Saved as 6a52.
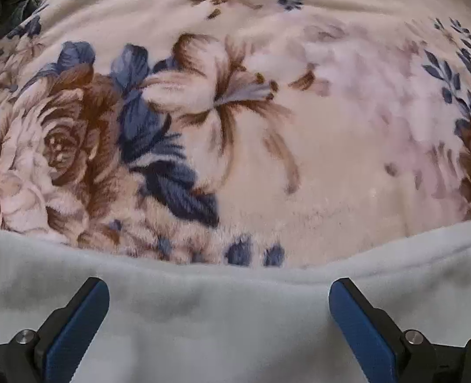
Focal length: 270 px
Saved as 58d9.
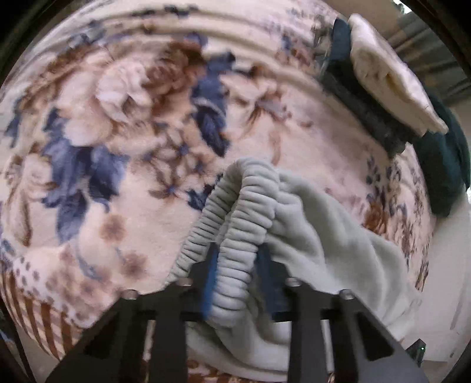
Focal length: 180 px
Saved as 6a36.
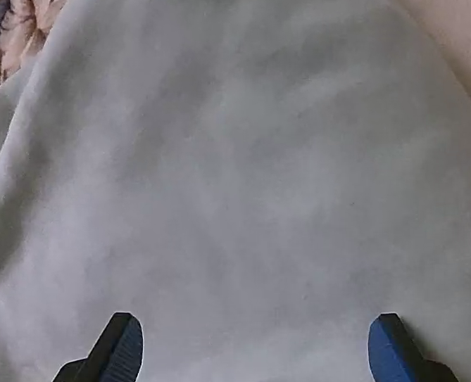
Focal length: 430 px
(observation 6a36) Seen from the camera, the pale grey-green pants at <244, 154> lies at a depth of 15.0 cm.
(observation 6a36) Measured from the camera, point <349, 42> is 12.5 cm away.
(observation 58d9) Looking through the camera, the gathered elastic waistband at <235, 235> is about 11.1 cm away.
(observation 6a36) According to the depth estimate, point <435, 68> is 12.3 cm from the camera.
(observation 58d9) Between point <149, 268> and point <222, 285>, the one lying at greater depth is point <149, 268>.
